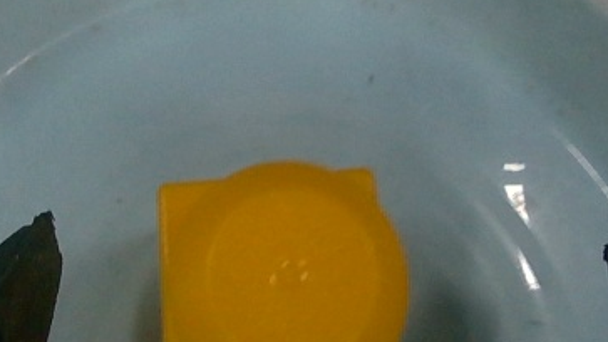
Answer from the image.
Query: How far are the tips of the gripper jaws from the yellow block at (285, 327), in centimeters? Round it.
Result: 3
